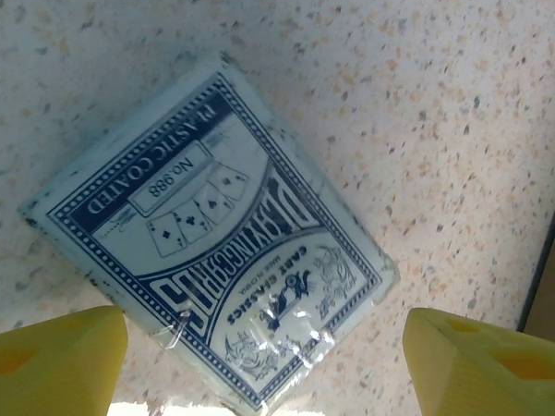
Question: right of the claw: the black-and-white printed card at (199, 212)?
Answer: No.

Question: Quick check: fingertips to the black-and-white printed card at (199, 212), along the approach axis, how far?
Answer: Roughly 15 millimetres ahead of the tips.

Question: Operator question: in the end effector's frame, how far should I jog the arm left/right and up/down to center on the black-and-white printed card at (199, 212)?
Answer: It's 17 millimetres left and 25 millimetres up in the gripper's frame.

